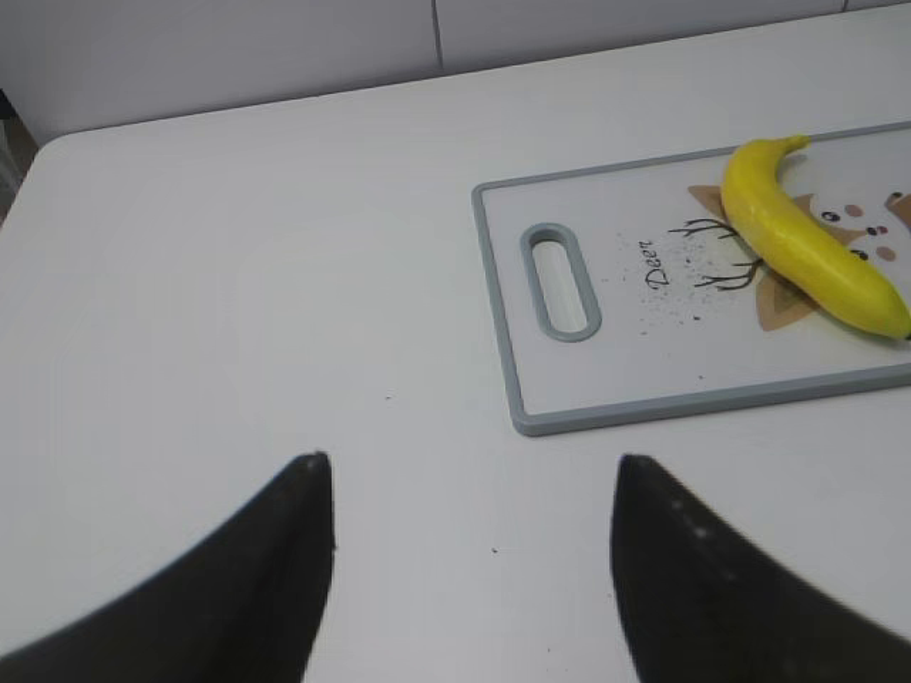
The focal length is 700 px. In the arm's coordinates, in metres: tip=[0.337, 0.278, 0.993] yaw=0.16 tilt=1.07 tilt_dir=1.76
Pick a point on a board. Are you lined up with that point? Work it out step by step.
Board: at (612, 370)
Going straight down, the gripper lands: below the image
Offset right in the image ≈ 0.076 m
Offset up in the image ≈ 0.197 m
Image right, in the arm's axes = (cos(yaw), sin(yaw)) = (cos(0.16), sin(0.16)) = (0.987, 0.159)
Image up, in the arm's axes = (-sin(yaw), cos(yaw)) = (-0.159, 0.987)
Move = offset right * image right + offset up * image up = 0.076 * (0.987, 0.159) + 0.197 * (-0.159, 0.987) = (0.044, 0.207) m
Goal = tip + move = (0.337, 0.278) + (0.044, 0.207) = (0.381, 0.485) m
Length of the move = sqrt(0.044^2 + 0.207^2) = 0.212 m
Lined up (within 0.02 m)? 0.212 >= 0.02, so no
